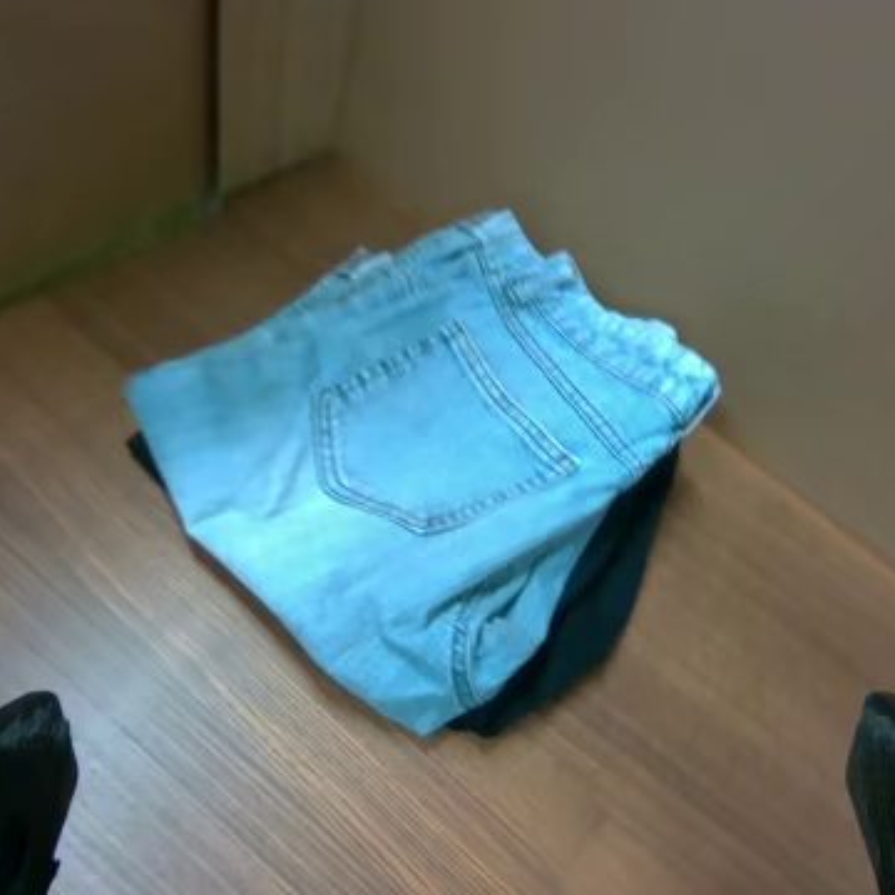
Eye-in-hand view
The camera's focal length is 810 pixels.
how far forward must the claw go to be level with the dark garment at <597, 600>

31.2 centimetres

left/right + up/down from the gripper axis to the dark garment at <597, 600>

Right by 7.5 centimetres and down by 21.3 centimetres

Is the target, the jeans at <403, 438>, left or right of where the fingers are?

Left

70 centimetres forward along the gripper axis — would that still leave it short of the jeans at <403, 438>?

No

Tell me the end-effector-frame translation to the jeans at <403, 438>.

Left by 3.9 centimetres, down by 13.6 centimetres and forward by 36.8 centimetres

